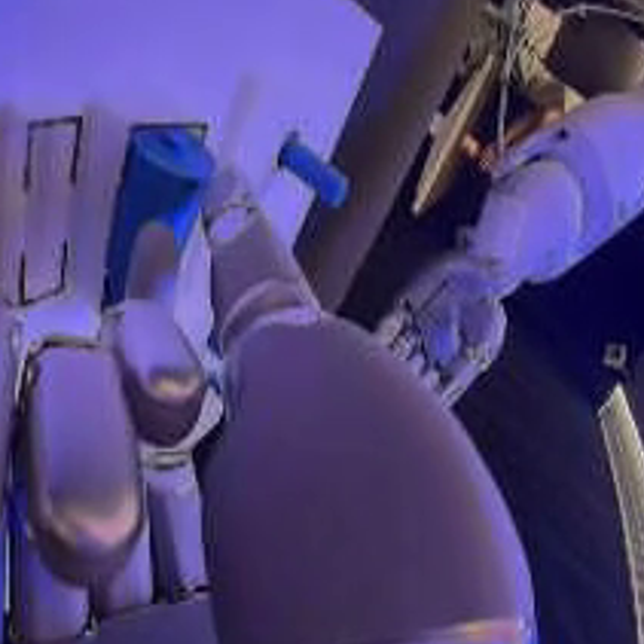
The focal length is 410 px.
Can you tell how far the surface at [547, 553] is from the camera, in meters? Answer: The camera is 1.425 meters from the surface at [547, 553].
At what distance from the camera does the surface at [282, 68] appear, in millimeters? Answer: Maybe 206 millimeters.
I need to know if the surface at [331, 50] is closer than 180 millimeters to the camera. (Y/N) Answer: N
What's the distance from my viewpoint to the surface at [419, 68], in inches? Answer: 17.5 inches, roughly.
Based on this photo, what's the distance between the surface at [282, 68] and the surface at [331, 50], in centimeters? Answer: Estimated: 5.5 centimeters.
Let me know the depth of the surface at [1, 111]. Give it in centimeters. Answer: Close to 8.6 centimeters.
